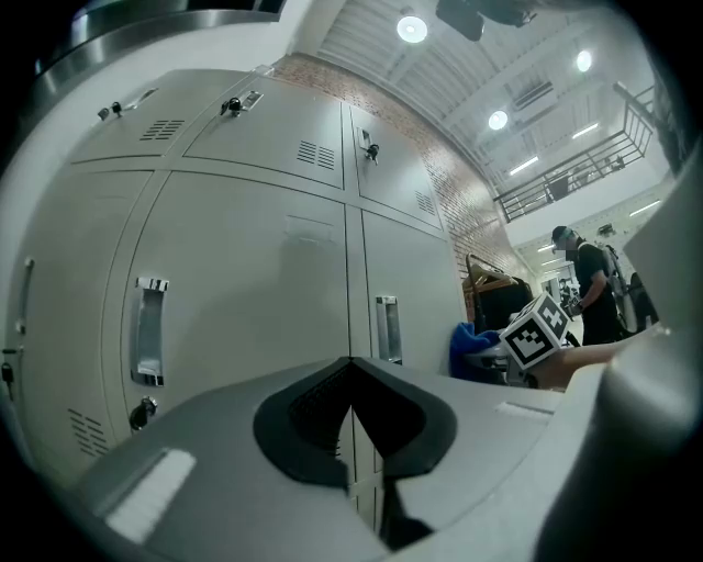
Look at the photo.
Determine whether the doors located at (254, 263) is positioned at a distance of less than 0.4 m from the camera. Yes.
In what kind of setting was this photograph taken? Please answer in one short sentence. It was taken indoors, in a large room with a high ceiling and a brick wall.
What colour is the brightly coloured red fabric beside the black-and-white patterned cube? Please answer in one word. Blue
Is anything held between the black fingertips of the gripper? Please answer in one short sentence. No, nothing appears to be held between the black fingertips.
